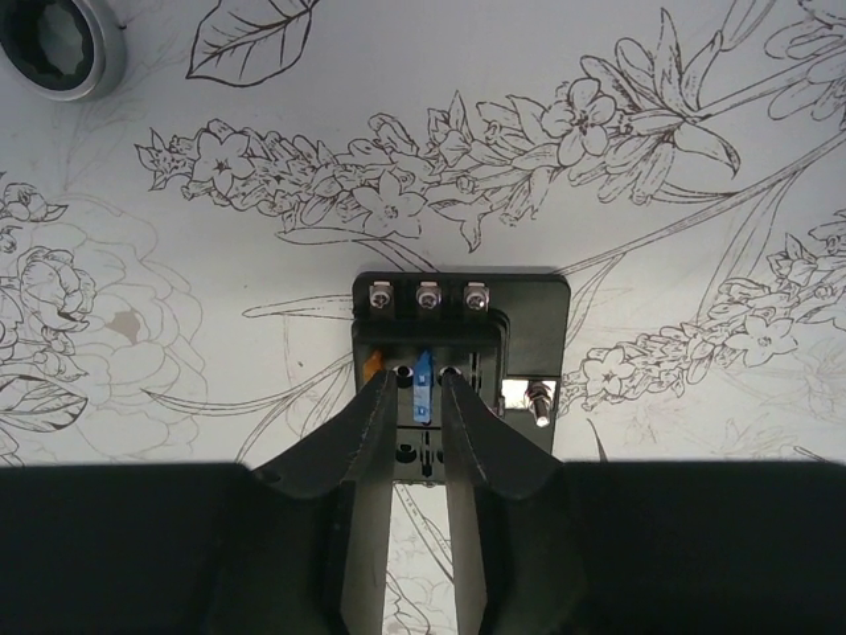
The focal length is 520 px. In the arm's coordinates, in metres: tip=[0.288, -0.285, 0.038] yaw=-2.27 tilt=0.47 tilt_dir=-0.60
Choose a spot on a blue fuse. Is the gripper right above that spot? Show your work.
Blue fuse: pixel (424, 371)
Going straight down, the gripper lands at: (405, 360)
Gap right in the picture ≈ 0.007 m
Gap up in the picture ≈ -0.002 m
Picture right, in the arm's axes = (cos(yaw), sin(yaw)) = (cos(-2.27), sin(-2.27)) = (-0.644, -0.765)
Picture up, in the arm's axes = (-sin(yaw), cos(yaw)) = (0.765, -0.644)
Move = gap right × picture right + gap up × picture up = 0.007 × (-0.644, -0.765) + (-0.002) × (0.765, -0.644) = (-0.006, -0.004) m
New position = tip + move = (0.288, -0.285) + (-0.006, -0.004) = (0.282, -0.289) m
Distance to move = √((-0.006)² + (-0.004)²) = 0.007 m
Lined up (within 0.02 m)? 0.007 < 0.02, so yes
